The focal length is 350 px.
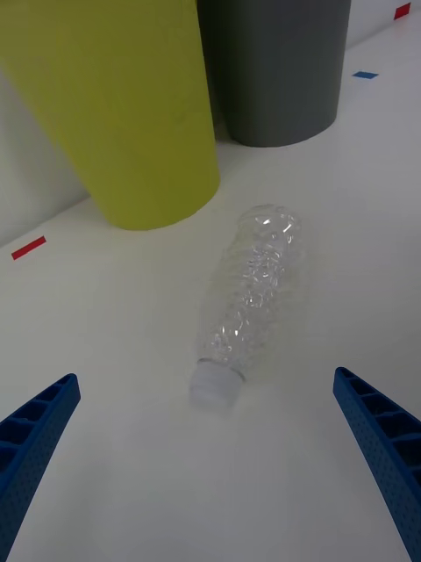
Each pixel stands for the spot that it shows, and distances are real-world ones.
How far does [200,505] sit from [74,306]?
22.7 centimetres

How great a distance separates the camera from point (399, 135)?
40.1 centimetres

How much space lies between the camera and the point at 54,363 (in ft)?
0.991

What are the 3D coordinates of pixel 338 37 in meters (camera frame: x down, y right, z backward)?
(-0.268, 0.142, -0.373)

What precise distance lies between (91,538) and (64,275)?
0.264 meters

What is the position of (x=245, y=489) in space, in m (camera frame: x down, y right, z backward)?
(0.118, 0.021, -0.196)

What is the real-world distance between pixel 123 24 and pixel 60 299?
25.3cm

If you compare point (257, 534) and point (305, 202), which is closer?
point (257, 534)

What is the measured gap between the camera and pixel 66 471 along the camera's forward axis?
231 mm

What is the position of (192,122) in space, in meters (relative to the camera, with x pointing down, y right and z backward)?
(-0.159, -0.017, -0.341)

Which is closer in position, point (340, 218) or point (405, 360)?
point (405, 360)

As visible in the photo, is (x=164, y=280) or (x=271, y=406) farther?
(x=164, y=280)

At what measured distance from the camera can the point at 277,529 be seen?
18.0 centimetres

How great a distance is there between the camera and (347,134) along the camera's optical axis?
1.418 ft

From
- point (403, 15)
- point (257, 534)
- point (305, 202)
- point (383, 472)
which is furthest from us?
point (403, 15)

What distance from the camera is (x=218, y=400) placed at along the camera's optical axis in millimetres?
219

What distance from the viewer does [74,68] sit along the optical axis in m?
0.265

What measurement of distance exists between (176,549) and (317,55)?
456 mm

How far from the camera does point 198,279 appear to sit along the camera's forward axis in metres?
0.328

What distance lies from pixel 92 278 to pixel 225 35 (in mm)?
304

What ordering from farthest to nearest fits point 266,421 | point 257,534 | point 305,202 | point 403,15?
point 403,15, point 305,202, point 266,421, point 257,534

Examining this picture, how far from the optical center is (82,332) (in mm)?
321

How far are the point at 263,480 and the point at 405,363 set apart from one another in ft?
0.381
